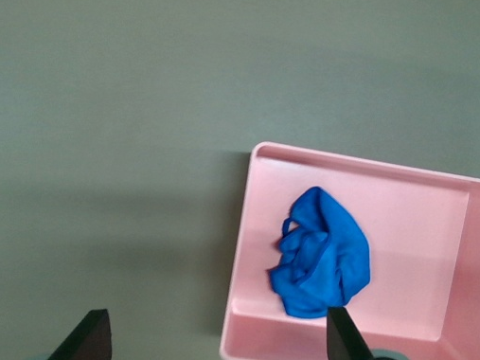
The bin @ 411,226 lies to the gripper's right.
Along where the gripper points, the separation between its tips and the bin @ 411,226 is 33.2 cm.
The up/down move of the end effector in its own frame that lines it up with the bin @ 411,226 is 4.3 cm down.
